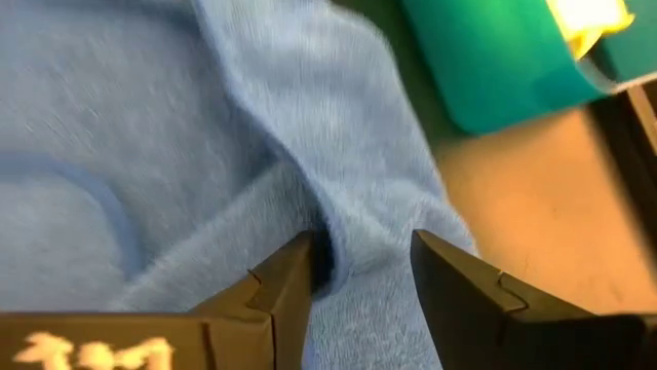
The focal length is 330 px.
### How far is the yellow cloth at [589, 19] laterally from where the fingertips are? In millimetres, please. No need to be exact.
right by 154 mm

### Should you shift left or right to be lined up with the blue towel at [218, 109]?
left

### Along the approach axis only, how far from the fingertips to the blue towel? In millimetres, please. No need to be exact.
22 mm

### Project the fingertip-to-yellow cloth vector onto the approach axis: how long is it? In millimetres, please. No need to be exact.
138 mm

